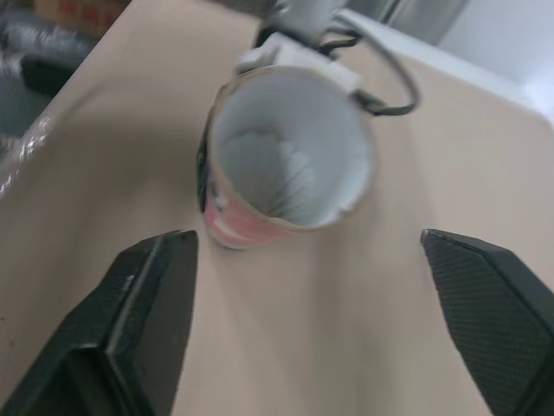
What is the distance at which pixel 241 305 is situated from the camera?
9.13 inches

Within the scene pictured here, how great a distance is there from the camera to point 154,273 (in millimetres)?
67

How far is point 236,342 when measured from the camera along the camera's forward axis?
0.215m

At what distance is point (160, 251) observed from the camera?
7.4 centimetres

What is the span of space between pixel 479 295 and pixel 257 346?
17.0 cm

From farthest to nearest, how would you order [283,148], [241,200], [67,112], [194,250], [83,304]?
[67,112] > [283,148] > [241,200] > [194,250] > [83,304]

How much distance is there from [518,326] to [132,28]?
1.437 ft

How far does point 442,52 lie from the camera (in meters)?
0.704

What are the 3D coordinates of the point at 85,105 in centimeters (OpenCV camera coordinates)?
(-16.2, -8.9, 28.4)

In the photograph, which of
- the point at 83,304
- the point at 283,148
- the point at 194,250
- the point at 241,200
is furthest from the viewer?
the point at 283,148

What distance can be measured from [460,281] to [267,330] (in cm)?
16.7

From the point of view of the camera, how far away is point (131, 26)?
378 mm

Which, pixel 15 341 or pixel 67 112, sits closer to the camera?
pixel 15 341

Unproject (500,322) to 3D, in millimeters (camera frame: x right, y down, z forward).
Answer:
(46, 23, 68)

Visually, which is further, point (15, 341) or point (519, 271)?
point (15, 341)

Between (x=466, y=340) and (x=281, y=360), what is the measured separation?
0.159 meters

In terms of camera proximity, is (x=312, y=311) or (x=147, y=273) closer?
(x=147, y=273)

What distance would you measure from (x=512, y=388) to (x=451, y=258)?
0.102 feet

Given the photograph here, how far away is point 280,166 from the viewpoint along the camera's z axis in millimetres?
208

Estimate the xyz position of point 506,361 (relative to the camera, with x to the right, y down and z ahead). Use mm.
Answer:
(45, 30, 66)

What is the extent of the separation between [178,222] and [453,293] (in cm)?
20.1

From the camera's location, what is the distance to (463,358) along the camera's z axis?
8.1 cm

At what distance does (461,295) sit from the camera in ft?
0.270
